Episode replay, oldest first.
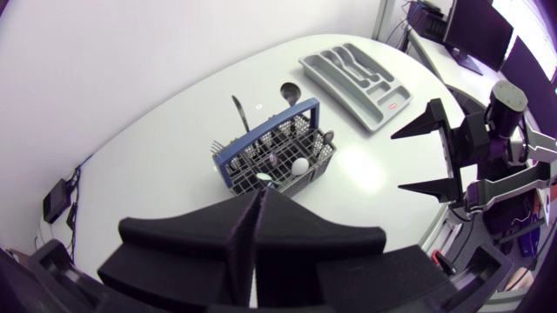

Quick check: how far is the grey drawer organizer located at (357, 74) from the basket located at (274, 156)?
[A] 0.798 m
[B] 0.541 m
B
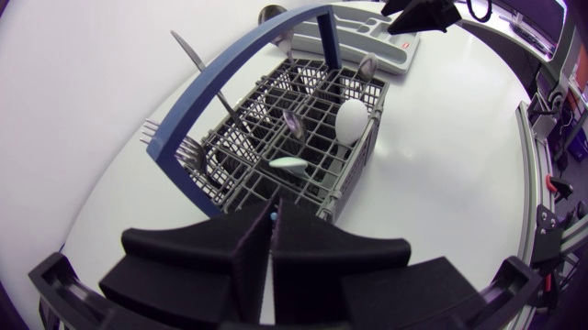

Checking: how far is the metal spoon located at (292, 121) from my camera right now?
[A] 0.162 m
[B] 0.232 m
A
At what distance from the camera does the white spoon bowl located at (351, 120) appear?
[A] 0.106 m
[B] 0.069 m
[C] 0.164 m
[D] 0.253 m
C
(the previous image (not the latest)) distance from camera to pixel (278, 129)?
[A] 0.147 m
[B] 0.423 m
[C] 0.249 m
B
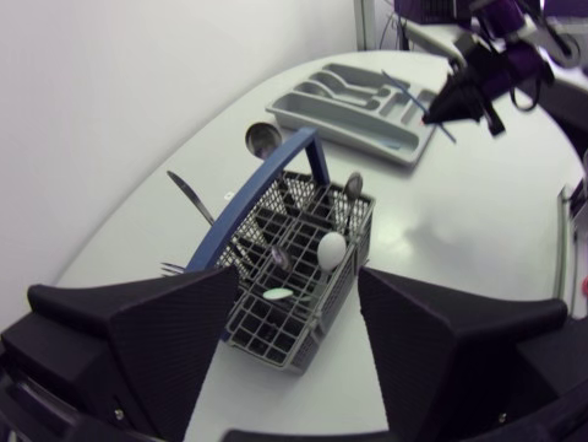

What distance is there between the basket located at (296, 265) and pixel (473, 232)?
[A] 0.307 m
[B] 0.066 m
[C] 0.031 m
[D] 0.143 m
A
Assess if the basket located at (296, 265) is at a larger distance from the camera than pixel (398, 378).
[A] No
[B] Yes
B
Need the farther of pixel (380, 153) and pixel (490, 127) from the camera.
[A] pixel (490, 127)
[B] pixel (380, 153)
B
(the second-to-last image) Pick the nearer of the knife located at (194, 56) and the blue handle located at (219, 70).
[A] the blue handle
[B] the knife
A
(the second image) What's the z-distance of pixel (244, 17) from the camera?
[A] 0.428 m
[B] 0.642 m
B
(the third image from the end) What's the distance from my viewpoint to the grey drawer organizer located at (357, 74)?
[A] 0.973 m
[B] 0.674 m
B
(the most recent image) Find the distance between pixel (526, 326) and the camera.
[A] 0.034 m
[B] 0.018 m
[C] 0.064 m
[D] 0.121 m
A
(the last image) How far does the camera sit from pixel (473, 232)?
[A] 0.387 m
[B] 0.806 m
A
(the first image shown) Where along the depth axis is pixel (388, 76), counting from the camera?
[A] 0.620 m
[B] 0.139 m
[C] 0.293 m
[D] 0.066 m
A
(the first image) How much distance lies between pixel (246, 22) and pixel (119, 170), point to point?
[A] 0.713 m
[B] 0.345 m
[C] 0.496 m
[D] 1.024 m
A
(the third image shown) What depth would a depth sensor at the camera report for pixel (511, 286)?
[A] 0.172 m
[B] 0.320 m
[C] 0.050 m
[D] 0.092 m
B
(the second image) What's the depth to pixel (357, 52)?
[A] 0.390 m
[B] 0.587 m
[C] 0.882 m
A
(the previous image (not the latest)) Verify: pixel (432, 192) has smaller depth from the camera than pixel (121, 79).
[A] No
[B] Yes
B
